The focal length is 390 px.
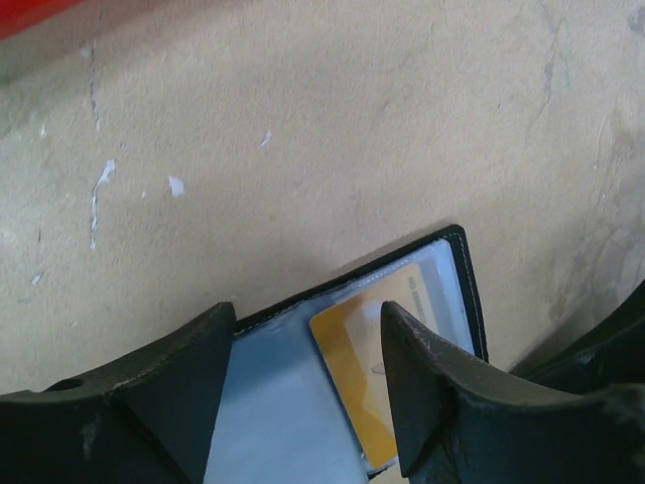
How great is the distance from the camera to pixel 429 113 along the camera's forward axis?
0.17 meters

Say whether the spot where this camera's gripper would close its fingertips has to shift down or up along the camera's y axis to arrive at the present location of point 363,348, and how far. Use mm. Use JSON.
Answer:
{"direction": "down", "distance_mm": 21}

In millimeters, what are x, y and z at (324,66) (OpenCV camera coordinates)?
(-1, -69, 151)

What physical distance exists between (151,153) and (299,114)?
0.06 metres

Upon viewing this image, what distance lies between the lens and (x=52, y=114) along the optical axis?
0.12 m

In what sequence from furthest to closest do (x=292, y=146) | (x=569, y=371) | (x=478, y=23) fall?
(x=569, y=371) > (x=478, y=23) > (x=292, y=146)

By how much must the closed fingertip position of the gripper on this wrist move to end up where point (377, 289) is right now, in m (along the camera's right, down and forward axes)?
(0.030, -0.005, 0.024)

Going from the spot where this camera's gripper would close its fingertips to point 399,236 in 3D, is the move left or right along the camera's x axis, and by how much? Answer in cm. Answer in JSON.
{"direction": "right", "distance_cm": 4.1}

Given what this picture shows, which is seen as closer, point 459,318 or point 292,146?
point 292,146

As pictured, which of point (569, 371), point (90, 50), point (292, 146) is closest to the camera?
point (90, 50)

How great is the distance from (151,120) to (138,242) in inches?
1.64

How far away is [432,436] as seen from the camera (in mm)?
81

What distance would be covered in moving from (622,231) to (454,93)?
0.15 m

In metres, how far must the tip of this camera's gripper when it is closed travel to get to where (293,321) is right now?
0.02

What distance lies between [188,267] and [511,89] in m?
0.17

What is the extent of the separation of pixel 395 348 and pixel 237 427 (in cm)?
8.3

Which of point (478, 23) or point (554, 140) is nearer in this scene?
point (478, 23)

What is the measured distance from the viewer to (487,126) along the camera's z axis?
0.19m

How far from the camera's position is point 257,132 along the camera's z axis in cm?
14.5

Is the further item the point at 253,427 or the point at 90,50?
the point at 253,427

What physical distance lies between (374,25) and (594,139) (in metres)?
0.15

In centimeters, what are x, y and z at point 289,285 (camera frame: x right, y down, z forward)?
(-1.5, 1.7, 16.1)

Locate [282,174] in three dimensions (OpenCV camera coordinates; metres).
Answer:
(-0.017, -0.027, 0.152)

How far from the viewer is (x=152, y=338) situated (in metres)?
0.14

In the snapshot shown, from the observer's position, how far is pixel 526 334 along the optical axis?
222 mm

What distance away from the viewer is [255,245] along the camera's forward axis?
5.99 inches

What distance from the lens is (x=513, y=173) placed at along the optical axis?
19.8cm
